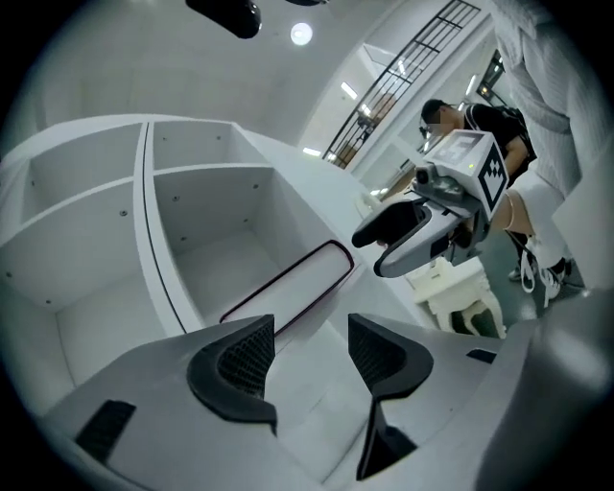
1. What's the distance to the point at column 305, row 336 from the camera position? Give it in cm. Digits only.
14.9
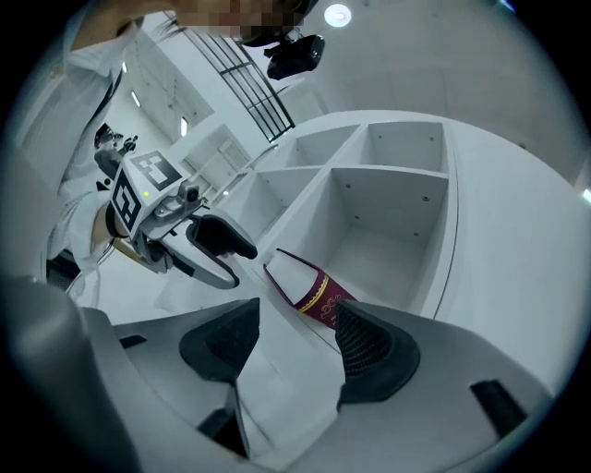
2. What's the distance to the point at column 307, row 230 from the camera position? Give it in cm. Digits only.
34.0
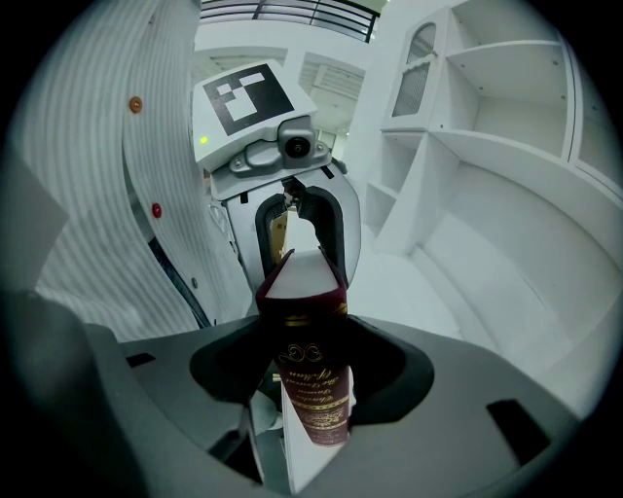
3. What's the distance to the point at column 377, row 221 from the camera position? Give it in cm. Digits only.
80.7
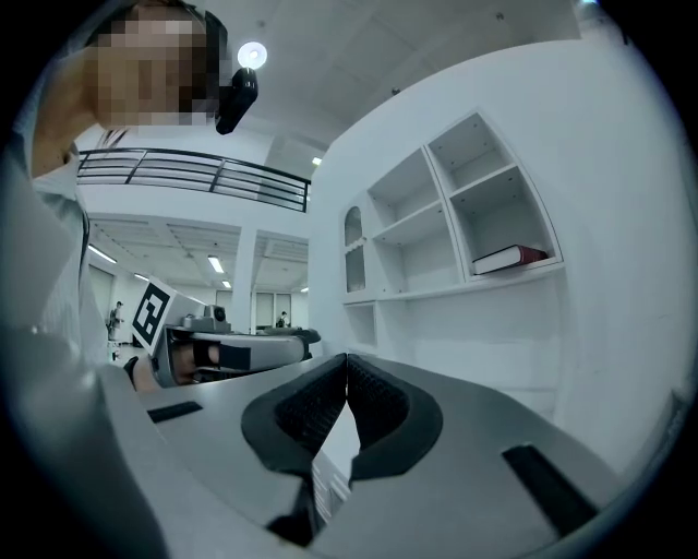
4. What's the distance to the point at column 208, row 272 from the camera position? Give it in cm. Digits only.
383.5
